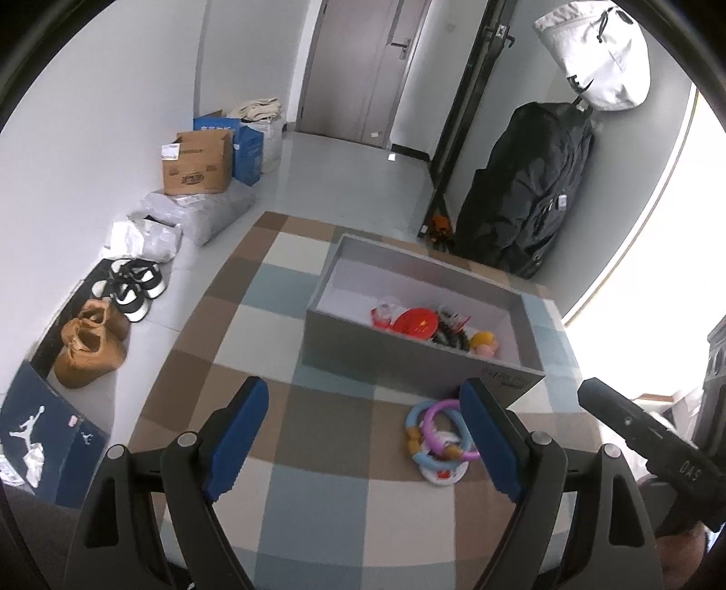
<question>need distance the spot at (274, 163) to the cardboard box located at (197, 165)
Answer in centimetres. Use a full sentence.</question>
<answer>The distance of the spot at (274, 163) from the cardboard box located at (197, 165) is about 69.8cm.</answer>
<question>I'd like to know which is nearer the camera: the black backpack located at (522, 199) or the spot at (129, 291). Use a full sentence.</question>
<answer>In the comparison between the black backpack located at (522, 199) and the spot at (129, 291), the closer to the camera is the black backpack located at (522, 199).</answer>
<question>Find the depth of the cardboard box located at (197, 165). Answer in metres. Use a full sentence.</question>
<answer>Relative to the camera, the cardboard box located at (197, 165) sits at a depth of 0.801m.</answer>
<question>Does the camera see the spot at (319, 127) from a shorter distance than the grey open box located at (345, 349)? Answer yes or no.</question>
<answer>No</answer>
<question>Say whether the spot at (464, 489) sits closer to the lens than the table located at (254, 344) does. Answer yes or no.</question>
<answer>Yes</answer>
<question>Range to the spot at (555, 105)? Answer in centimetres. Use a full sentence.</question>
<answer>From the lens, the spot at (555, 105) is about 35.9cm away.</answer>
